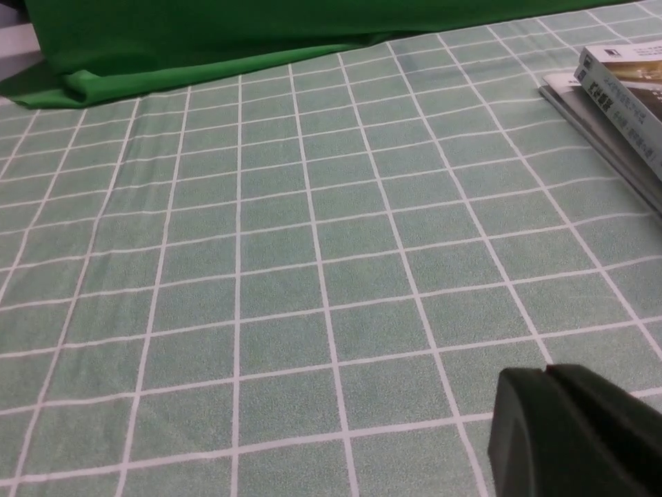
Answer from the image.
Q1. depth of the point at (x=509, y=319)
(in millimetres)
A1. Around 306 mm.

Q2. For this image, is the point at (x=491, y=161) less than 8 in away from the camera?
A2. No.

